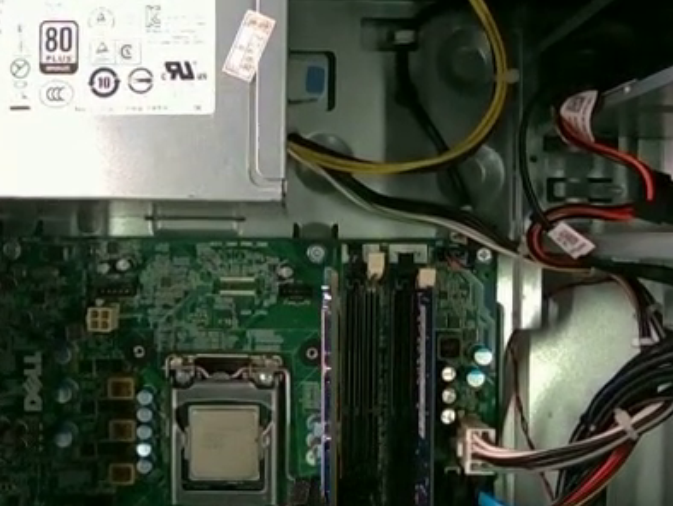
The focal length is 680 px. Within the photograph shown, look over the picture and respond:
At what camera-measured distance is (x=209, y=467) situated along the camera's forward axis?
0.288 meters

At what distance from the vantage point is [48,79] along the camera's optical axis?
147 mm

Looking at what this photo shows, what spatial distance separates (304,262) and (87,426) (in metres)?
0.118

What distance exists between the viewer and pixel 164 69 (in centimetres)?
14.9

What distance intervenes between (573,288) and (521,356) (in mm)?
39

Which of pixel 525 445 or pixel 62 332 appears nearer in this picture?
pixel 62 332

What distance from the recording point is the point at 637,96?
0.220 meters

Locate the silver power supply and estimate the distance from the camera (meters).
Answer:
(19, 29), 0.146 meters

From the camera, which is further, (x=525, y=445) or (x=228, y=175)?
(x=525, y=445)

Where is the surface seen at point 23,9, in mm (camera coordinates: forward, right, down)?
(146, -71, -55)

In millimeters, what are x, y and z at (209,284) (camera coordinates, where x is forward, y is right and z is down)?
(291, -56, 14)

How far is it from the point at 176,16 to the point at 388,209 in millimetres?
160

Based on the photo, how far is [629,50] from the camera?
230mm

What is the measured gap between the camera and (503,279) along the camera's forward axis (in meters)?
0.308

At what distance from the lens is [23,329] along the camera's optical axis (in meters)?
0.285

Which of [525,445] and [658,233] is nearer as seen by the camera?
[658,233]

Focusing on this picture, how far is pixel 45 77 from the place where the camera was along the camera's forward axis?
5.78 inches

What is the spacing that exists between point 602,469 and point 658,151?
0.145m
